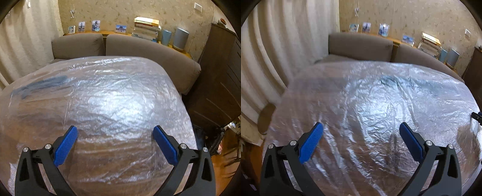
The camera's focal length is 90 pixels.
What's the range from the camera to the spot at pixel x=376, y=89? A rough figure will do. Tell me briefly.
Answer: Roughly 18 cm from the viewpoint.
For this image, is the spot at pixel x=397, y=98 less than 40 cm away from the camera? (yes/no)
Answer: Yes
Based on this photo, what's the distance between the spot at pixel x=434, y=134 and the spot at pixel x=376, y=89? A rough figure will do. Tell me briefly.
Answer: Around 14 cm.
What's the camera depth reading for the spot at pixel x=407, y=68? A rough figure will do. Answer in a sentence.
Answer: The camera is 23 cm from the spot at pixel x=407, y=68.
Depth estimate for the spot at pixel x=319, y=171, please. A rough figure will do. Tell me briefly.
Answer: Depth: 9 cm.
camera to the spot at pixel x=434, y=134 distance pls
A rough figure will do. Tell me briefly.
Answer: 12 cm from the camera.
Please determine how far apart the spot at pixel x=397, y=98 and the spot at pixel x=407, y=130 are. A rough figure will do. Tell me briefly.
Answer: About 9 cm apart.
